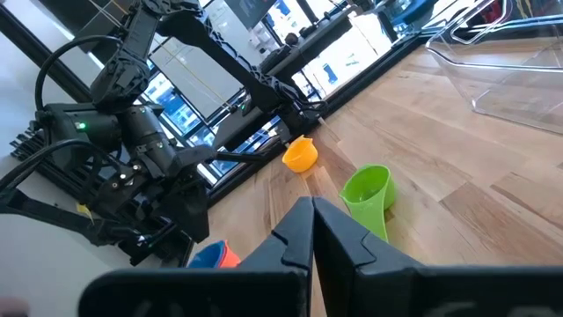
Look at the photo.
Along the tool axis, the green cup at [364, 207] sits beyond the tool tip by 19.2 centimeters.
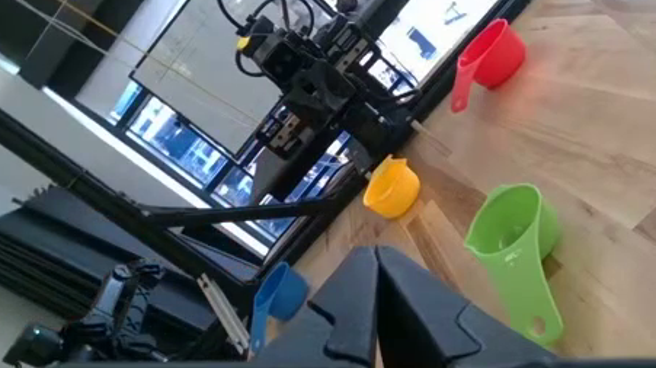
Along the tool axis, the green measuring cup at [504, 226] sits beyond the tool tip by 24.4 centimeters.
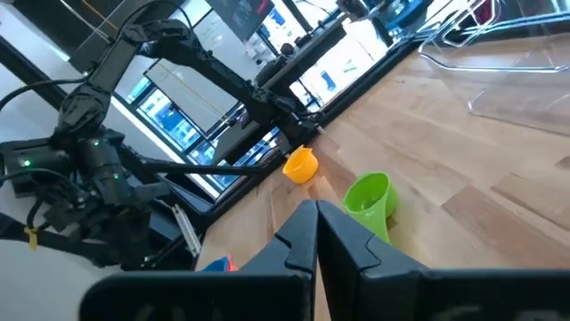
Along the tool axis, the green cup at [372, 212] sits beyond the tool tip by 18.8 centimeters.
